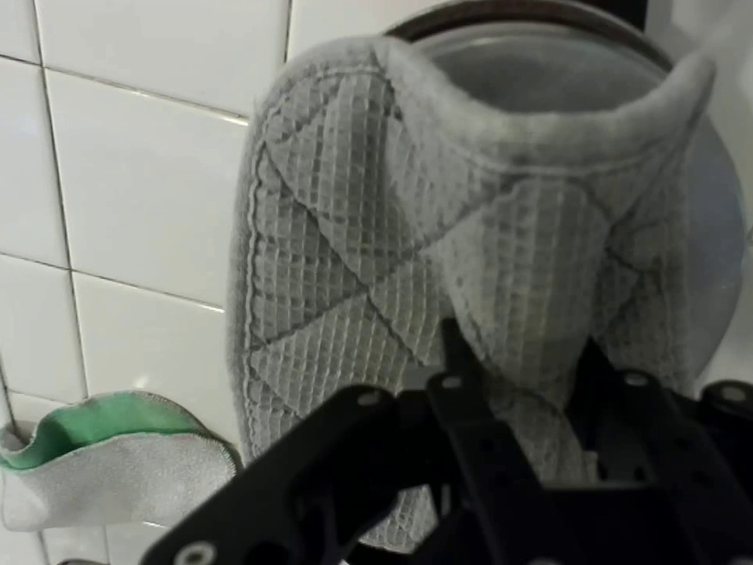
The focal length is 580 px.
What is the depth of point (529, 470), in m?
0.091
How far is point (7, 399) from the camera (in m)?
0.390
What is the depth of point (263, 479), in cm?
9.5
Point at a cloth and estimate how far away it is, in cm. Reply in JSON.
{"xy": [436, 206], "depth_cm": 13.0}
